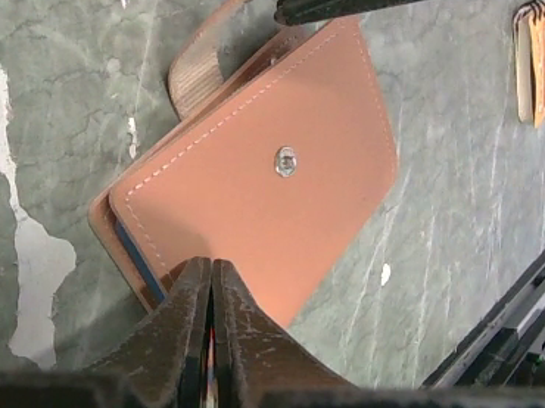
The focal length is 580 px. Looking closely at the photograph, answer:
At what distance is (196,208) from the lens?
14.9 cm

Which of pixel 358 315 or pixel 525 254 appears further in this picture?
pixel 525 254

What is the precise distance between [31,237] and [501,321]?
1.237 feet

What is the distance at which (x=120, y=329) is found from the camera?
14.9cm

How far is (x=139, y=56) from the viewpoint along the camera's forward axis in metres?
0.150

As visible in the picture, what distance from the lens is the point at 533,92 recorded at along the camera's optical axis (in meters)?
0.417

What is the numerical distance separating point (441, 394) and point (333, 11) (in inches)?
4.48

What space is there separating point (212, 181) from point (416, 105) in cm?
16.6

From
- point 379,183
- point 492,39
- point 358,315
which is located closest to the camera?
point 379,183

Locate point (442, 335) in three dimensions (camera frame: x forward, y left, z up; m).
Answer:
(0.333, -0.095, -0.074)

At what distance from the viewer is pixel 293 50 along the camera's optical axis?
0.569 ft

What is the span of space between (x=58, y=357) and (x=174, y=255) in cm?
3.7

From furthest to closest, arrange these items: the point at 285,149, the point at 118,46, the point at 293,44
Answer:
the point at 293,44, the point at 285,149, the point at 118,46

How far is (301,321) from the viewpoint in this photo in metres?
0.217

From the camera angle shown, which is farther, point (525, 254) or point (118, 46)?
point (525, 254)

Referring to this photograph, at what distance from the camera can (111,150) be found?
5.68 inches

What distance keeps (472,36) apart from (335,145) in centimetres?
19.6

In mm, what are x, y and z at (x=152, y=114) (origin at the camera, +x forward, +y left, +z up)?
(155, 33, 24)

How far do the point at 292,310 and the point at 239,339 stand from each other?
0.309 ft

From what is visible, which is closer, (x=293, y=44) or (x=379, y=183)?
(x=293, y=44)

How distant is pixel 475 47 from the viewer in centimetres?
35.0

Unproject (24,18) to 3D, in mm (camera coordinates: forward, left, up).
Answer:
(123, 55, 41)

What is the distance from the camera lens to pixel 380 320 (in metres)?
0.270
